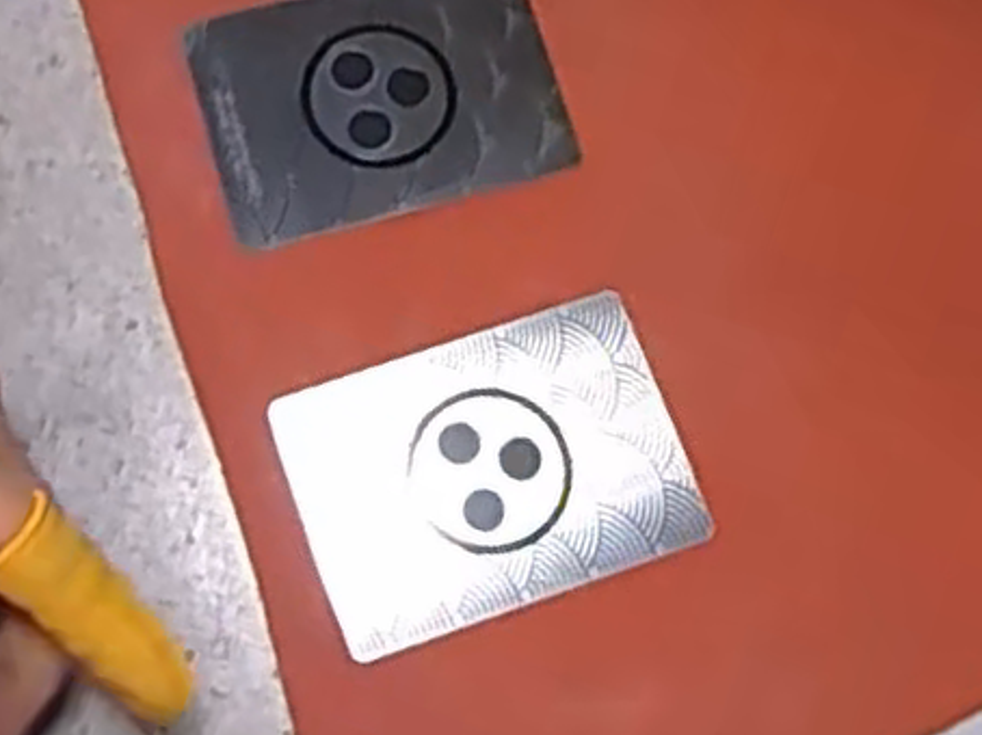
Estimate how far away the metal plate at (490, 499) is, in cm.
33.5
